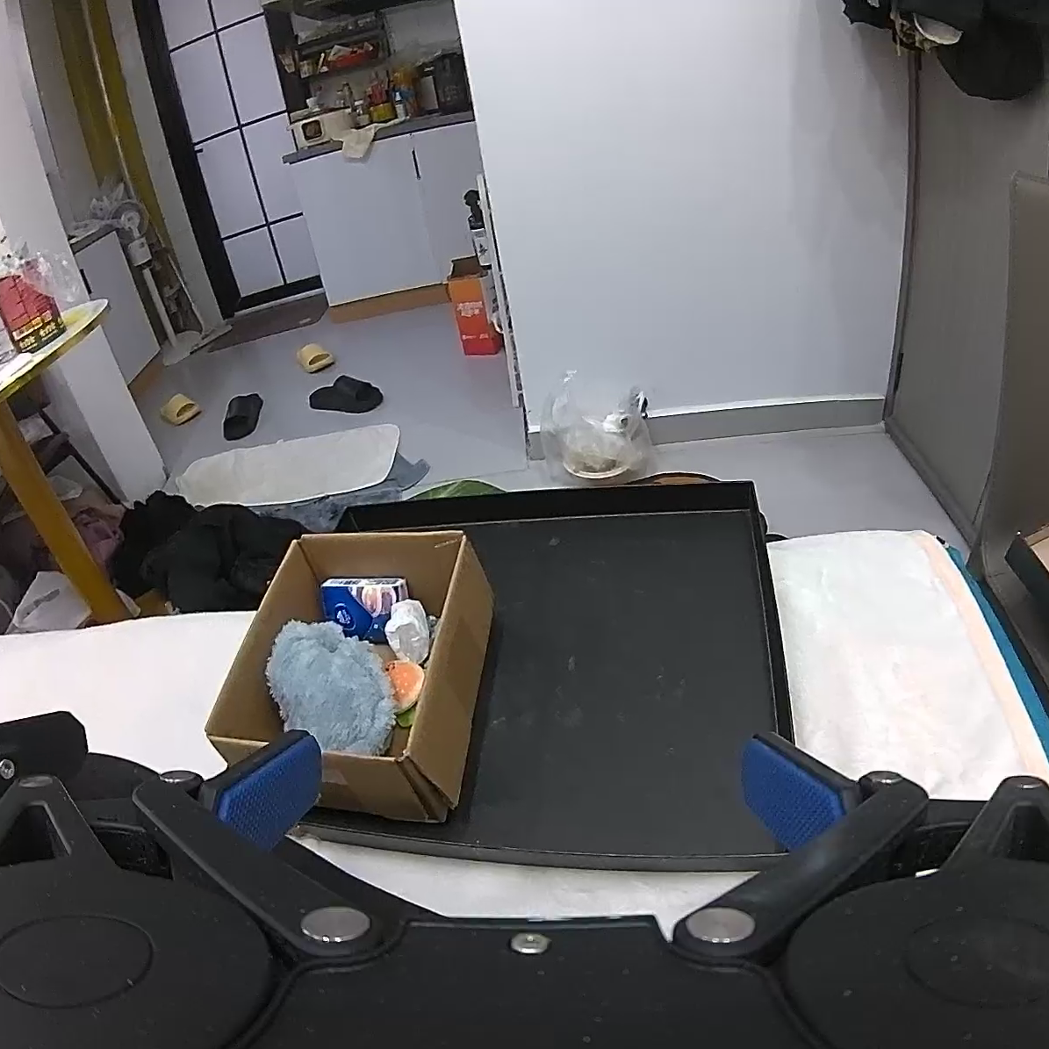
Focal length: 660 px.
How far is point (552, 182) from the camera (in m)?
1.09
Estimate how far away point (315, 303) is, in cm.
270.6
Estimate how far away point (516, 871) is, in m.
0.38
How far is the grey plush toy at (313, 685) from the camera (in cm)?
46.5
